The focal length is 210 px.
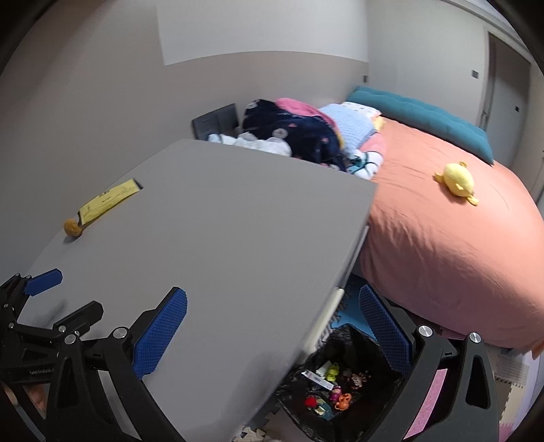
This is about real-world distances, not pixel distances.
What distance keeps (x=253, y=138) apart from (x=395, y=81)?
250.4 centimetres

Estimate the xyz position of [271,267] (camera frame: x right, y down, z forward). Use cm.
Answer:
(-0.1, 3.9, 20.7)

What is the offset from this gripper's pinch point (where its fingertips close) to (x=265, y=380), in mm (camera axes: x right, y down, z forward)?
(-7, 83, 4)

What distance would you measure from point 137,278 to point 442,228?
2.825 feet

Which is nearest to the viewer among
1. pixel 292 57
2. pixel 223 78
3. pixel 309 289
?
pixel 309 289

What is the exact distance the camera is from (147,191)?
1.085 feet

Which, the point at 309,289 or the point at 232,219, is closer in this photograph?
the point at 309,289

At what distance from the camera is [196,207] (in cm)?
28.4

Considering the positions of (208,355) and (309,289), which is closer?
(208,355)

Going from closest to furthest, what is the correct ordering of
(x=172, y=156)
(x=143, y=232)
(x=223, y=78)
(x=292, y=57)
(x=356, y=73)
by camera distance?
(x=143, y=232) < (x=172, y=156) < (x=223, y=78) < (x=292, y=57) < (x=356, y=73)

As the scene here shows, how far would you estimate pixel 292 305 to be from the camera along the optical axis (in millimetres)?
179

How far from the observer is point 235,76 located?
54.0 cm

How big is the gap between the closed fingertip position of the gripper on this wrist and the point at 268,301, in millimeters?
61

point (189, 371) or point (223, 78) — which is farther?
point (223, 78)

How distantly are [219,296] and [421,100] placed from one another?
2934mm

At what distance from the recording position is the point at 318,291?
0.185 meters

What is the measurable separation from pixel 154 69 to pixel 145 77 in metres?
0.030

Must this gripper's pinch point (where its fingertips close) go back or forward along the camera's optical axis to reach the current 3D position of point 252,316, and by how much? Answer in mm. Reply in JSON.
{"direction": "forward", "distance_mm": 44}

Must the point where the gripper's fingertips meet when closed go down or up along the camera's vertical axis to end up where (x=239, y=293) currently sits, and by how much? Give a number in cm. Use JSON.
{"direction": "down", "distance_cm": 2.4}

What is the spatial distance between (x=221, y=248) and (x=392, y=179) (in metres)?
0.805

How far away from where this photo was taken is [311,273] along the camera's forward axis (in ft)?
0.654

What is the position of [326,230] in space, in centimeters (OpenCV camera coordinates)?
(6.3, 0.1, 23.6)

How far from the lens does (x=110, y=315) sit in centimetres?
17.0

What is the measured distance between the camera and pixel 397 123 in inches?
51.03

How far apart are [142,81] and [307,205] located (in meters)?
0.473

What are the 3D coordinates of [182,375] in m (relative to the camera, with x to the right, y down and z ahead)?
(-0.077, 0.125, 0.134)

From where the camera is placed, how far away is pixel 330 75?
42.35 inches
